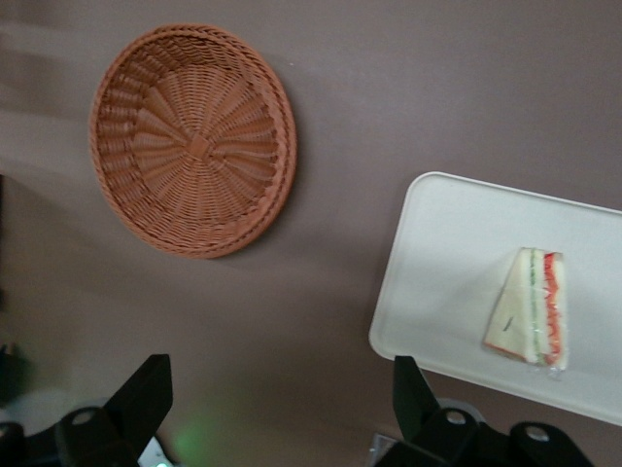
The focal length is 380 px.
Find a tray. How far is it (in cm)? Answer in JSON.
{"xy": [437, 282], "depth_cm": 50.5}
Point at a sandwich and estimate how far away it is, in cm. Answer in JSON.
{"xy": [531, 319], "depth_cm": 48.8}
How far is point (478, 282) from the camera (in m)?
0.494
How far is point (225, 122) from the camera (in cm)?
50.7
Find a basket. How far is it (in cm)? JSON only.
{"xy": [191, 139], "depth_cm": 52.4}
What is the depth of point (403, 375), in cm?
12.8
